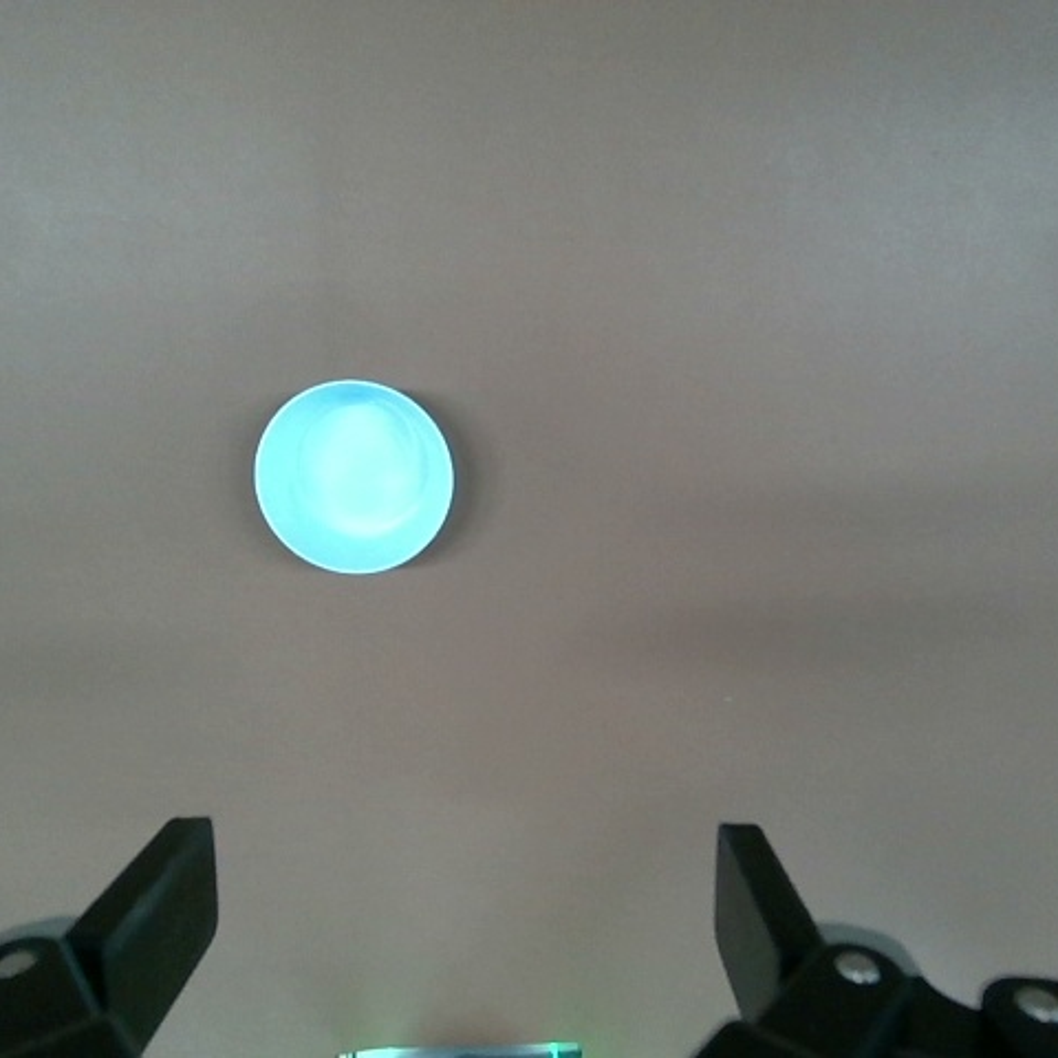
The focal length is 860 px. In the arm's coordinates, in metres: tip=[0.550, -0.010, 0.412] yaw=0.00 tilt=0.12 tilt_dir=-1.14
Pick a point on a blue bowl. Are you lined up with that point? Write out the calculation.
Blue bowl: pixel (355, 474)
Going straight down, the gripper lands at: (477, 485)
Offset right in the picture ≈ -0.079 m
Offset up in the picture ≈ 0.009 m
Picture right, in the arm's axes = (cos(yaw), sin(yaw)) = (cos(0.00), sin(0.00)) = (1.000, 0.000)
Picture up, in the arm's axes = (-sin(yaw), cos(yaw)) = (0.000, 1.000)
Move = offset right · picture right + offset up · picture up = -0.079 · (1.000, 0.000) + 0.009 · (0.000, 1.000) = (-0.079, 0.009) m
Target = tip + move = (0.550, -0.010) + (-0.079, 0.009) = (0.471, -0.001) m
Length of the move = √((-0.079)² + 0.009²) = 0.080 m
Lined up (within 0.02 m)? 0.080 ≥ 0.02, so no
